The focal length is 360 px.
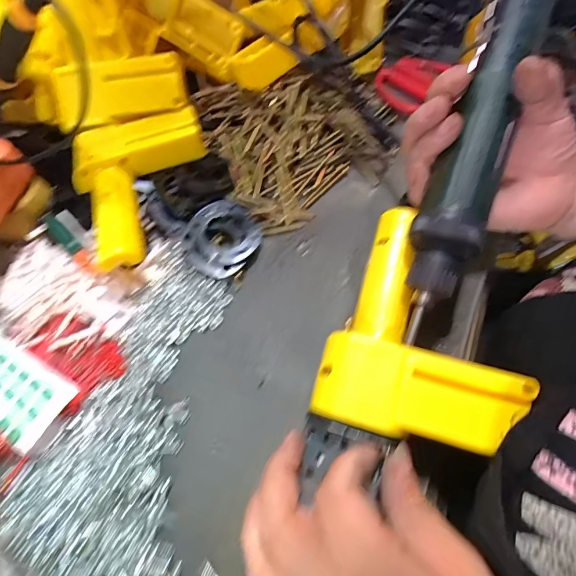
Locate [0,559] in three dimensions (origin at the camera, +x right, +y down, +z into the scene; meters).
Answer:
(-0.163, 0.153, 0.205)

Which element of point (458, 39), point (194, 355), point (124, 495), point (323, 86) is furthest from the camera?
point (458, 39)

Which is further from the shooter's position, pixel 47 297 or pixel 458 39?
pixel 458 39

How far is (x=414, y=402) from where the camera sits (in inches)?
7.69

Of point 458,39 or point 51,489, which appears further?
point 458,39

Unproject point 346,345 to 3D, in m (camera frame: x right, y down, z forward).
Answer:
(0.034, 0.033, 0.209)

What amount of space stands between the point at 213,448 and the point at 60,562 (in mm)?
105

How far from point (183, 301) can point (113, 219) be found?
0.272 ft

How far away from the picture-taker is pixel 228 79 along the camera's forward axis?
0.358 metres

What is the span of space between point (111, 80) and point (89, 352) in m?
0.235

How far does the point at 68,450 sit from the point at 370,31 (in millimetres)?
474

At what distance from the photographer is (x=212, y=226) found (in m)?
0.305

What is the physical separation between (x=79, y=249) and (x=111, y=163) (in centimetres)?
7.8

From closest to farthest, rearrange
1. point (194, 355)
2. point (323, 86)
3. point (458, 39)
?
point (194, 355)
point (323, 86)
point (458, 39)

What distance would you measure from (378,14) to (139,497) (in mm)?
470

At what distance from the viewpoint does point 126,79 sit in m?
0.318

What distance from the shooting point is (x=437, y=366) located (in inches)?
7.93

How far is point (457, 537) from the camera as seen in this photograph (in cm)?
16.7

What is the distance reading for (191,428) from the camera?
0.809 feet

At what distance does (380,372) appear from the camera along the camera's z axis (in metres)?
0.200

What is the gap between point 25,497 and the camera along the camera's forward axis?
0.227 m

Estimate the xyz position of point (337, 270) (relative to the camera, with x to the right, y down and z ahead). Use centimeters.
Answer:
(3.9, -1.4, 28.9)
